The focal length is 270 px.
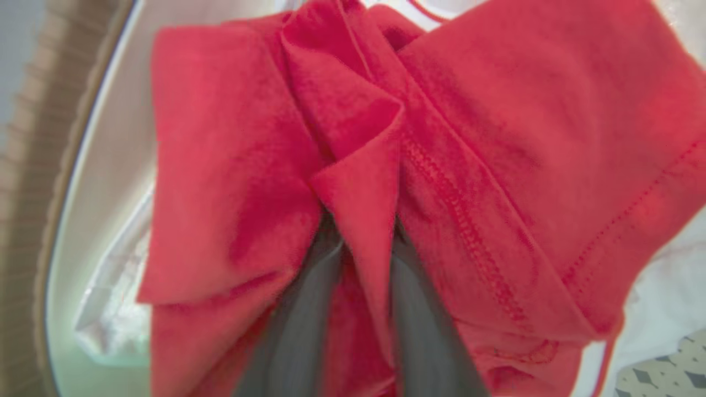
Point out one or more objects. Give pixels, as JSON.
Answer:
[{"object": "clothing", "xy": [496, 138]}]

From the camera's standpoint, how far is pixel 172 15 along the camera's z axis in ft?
0.63
